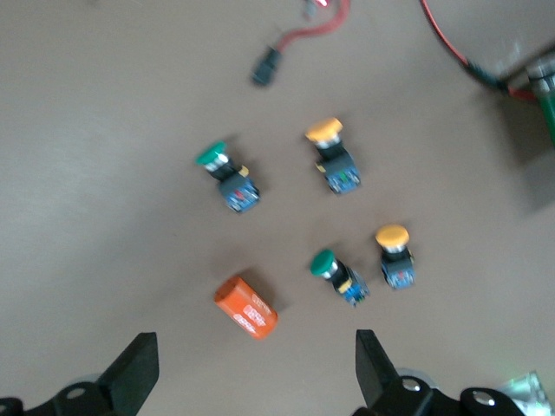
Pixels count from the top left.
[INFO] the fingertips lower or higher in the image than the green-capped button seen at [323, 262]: Lower.
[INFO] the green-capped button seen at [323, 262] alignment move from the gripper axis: Right: 2.5 inches / down: 1.0 inches.
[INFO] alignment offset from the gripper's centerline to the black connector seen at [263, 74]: Left: 0.3 inches / up: 7.4 inches.
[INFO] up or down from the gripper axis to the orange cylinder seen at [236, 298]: Down.
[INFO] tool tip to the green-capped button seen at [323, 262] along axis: 10.3 inches.
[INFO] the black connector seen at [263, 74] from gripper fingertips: 10.8 inches.
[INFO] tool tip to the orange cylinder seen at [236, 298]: 10.3 inches.
